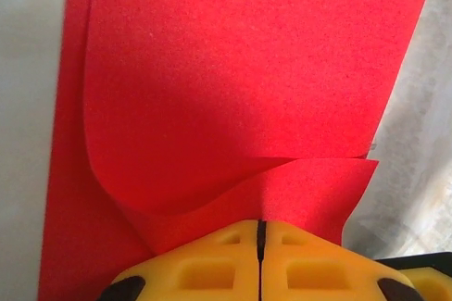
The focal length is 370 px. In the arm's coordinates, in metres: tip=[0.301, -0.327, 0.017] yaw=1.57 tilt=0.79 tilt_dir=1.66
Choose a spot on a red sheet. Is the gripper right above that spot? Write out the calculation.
Red sheet: pixel (246, 11)
Spot straight below the gripper: (254, 235)
Gap right in the picture ≈ -0.003 m
Gap up in the picture ≈ 0.058 m
Picture right, in the arm's axes = (cos(yaw), sin(yaw)) = (cos(1.57), sin(1.57)) = (0.001, 1.000)
Picture up, in the arm's axes = (-sin(yaw), cos(yaw)) = (-1.000, 0.001)
Move = gap right × picture right + gap up × picture up = -0.003 × (0.001, 1.000) + 0.058 × (-1.000, 0.001) = (-0.058, -0.003) m
Target = tip + move = (0.301, -0.327) + (-0.058, -0.003) = (0.243, -0.330) m
Length of the move = √((-0.058)² + (-0.003)²) = 0.058 m
Lined up (within 0.02 m)? 0.058 ≥ 0.02, so no
